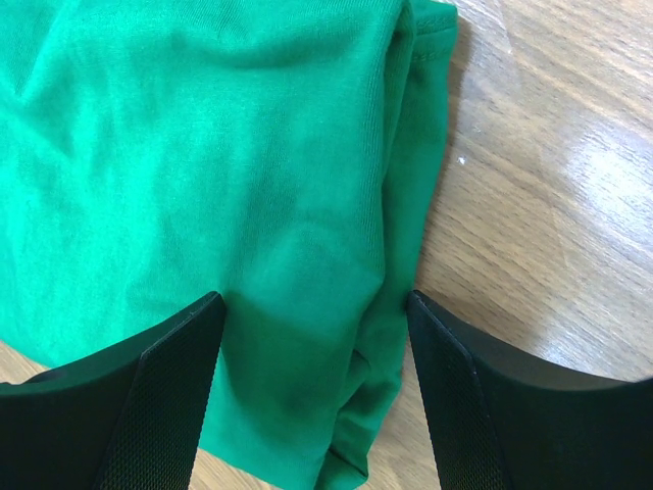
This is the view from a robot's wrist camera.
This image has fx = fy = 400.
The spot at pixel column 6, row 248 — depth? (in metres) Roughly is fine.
0.21
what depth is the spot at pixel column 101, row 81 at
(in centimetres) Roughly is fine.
16
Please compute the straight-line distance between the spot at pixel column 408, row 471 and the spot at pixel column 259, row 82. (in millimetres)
168
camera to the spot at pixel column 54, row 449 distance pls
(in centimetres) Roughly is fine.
6
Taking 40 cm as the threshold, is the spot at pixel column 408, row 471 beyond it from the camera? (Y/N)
N
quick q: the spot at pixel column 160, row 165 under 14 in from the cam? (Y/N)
Y
